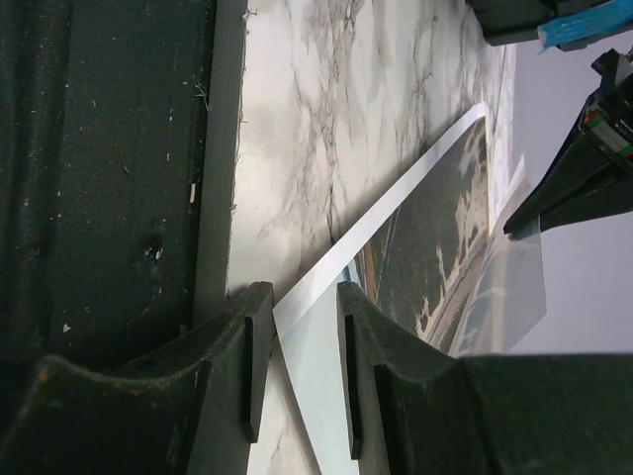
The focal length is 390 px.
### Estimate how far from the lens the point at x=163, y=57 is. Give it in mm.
Around 116mm.

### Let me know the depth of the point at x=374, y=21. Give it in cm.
Around 23.1cm.

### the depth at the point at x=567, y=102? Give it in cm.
Around 71.0cm.

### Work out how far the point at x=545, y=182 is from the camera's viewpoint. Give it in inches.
Around 9.6in.

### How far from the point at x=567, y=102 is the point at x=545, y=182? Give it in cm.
Around 60.4cm.

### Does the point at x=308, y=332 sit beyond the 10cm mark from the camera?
Yes.

